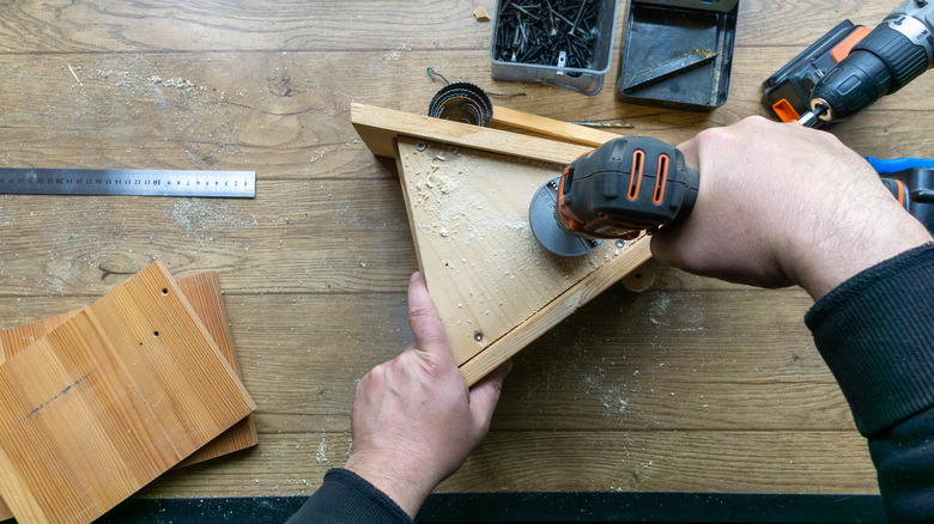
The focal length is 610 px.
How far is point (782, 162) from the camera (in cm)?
40.1
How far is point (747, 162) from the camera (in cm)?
40.7
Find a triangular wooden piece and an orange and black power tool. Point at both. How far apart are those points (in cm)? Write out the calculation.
Triangular wooden piece: at (487, 231), depth ≈ 50.9 cm
Orange and black power tool: at (613, 195), depth ≈ 37.7 cm
Difference in the image plane ≈ 7.5 cm
Depth difference = 50.9 − 37.7 = 13.2 cm
Total distance = √(difference in the image plane² + depth difference²) = √(7.5² + 13.2²) = 15.2 cm
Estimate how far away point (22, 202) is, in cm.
61.6
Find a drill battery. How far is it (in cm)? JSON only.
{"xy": [808, 72], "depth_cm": 57.2}
